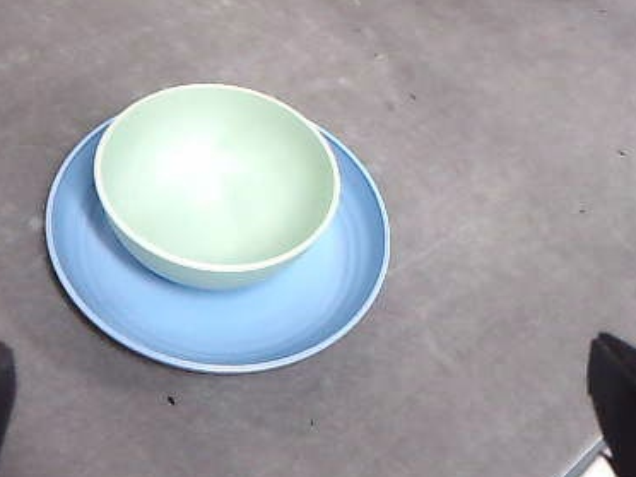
Say the depth of the spot at column 21, row 378. Measure in inches.
~15.8 inches
quick q: the spot at column 404, row 67 under 50 inches from the cam?
yes
Which is further off, the spot at column 156, row 400 or the spot at column 330, row 53?
the spot at column 330, row 53
What distance is the spot at column 353, row 293 from the camera at? Measure in inches.
~18.0 inches
The spot at column 296, row 84 to the spot at column 353, row 293, how far? Measure in inches.
~7.4 inches
